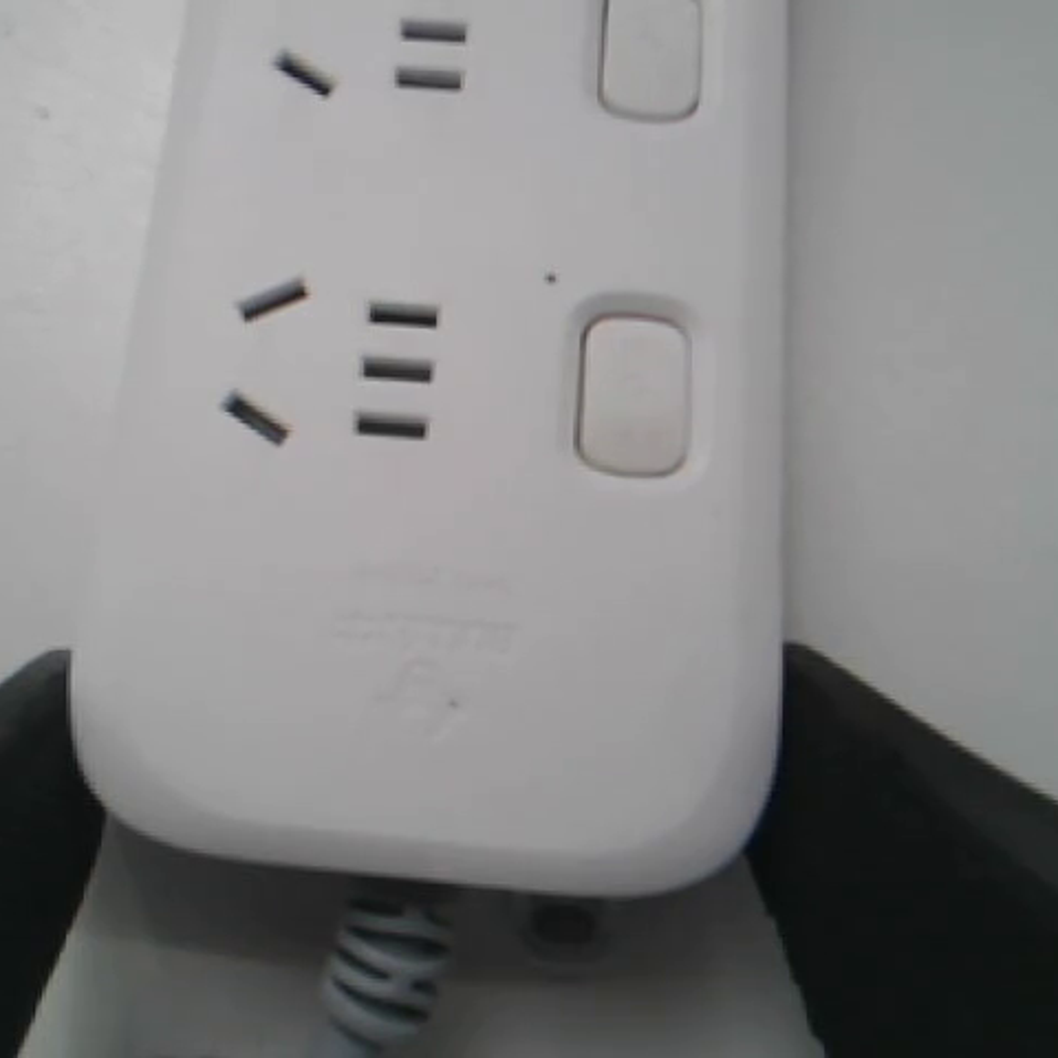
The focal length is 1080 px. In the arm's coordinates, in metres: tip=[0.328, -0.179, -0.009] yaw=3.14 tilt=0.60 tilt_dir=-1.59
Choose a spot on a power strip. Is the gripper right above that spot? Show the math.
Power strip: at (435, 607)
Where the gripper would land: (430, 769)
Gap right in the picture ≈ 0.000 m
Gap up in the picture ≈ 0.016 m
Picture right, in the arm's axes = (cos(yaw), sin(yaw)) = (cos(3.14), sin(3.14)) = (-1.000, 0.002)
Picture up, in the arm's axes = (-sin(yaw), cos(yaw)) = (-0.002, -1.000)
Move = gap right · picture right + gap up · picture up = 0.000 · (-1.000, 0.002) + 0.016 · (-0.002, -1.000) = (0.000, -0.016) m
Target = tip + move = (0.328, -0.179) + (0.000, -0.016) = (0.328, -0.195) m
Distance to move = √(0.000² + (-0.016)²) = 0.016 m
Lined up (within 0.02 m)? 0.016 < 0.02, so yes
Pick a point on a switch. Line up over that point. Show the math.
Switch: at (631, 430)
Where the gripper would land: (430, 769)
Gap right in the picture ≈ 0.020 m
Gap up in the picture ≈ 0.035 m
Picture right, in the arm's axes = (cos(yaw), sin(yaw)) = (cos(3.14), sin(3.14)) = (-1.000, 0.002)
Picture up, in the arm's axes = (-sin(yaw), cos(yaw)) = (-0.002, -1.000)
Move = gap right · picture right + gap up · picture up = 0.020 · (-1.000, 0.002) + 0.035 · (-0.002, -1.000) = (-0.020, -0.035) m
Target = tip + move = (0.328, -0.179) + (-0.020, -0.035) = (0.308, -0.214) m
Distance to move = √((-0.020)² + (-0.035)²) = 0.040 m
Lined up to begin with (within 0.02 m)? 0.040 ≥ 0.02, so no
